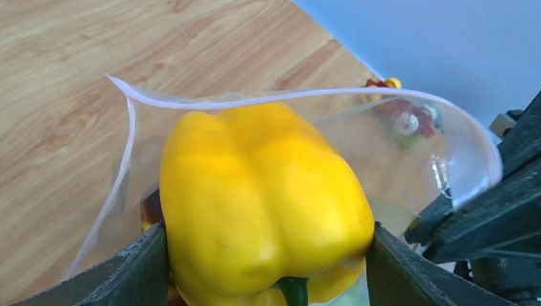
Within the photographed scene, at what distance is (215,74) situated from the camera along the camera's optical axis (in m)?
0.515

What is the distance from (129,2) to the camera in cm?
51.8

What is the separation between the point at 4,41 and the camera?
42.5cm

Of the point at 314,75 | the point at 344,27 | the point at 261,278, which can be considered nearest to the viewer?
the point at 261,278

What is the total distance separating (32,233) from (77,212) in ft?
0.129

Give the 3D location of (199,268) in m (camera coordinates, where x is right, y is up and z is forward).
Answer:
(-0.021, -0.035, 0.124)

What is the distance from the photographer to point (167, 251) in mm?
132

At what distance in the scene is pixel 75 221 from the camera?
36.4 cm

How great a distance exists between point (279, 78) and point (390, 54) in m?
0.238

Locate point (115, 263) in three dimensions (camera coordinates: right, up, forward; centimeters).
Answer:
(-3.9, -2.8, 10.3)

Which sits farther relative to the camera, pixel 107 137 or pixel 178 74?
pixel 178 74

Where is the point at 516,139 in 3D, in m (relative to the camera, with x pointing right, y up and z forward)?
(0.076, 0.004, 0.127)

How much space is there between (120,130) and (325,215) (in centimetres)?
35.0

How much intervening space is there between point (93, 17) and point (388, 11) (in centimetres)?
42.4

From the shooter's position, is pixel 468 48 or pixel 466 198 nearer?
pixel 466 198

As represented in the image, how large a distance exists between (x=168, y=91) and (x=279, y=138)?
0.362 meters

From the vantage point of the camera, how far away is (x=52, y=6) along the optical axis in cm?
47.1

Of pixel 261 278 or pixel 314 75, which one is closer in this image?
pixel 261 278

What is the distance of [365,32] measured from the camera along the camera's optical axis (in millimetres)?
693

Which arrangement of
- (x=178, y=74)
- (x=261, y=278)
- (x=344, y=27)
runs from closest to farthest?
(x=261, y=278), (x=178, y=74), (x=344, y=27)

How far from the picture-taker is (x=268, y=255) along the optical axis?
0.120 metres

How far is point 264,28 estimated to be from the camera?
592mm

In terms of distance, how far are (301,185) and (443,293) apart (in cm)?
5.3
